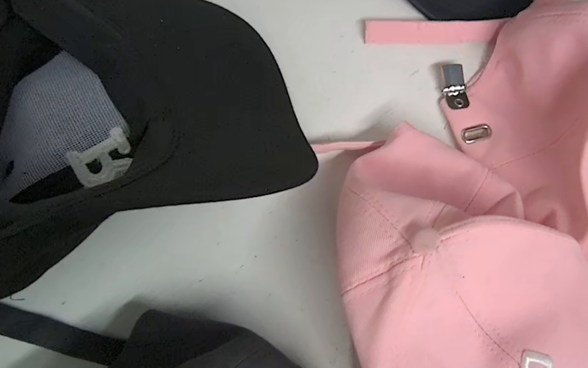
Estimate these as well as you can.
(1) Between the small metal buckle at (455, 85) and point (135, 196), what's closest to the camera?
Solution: Point (135, 196)
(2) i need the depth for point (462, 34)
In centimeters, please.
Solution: 36.0 cm
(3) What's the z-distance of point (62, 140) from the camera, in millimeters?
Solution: 319 mm
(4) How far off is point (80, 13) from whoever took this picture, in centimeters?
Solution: 32.2 cm
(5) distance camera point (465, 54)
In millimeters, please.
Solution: 361 mm
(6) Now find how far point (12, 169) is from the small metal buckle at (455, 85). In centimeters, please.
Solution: 28.0 cm
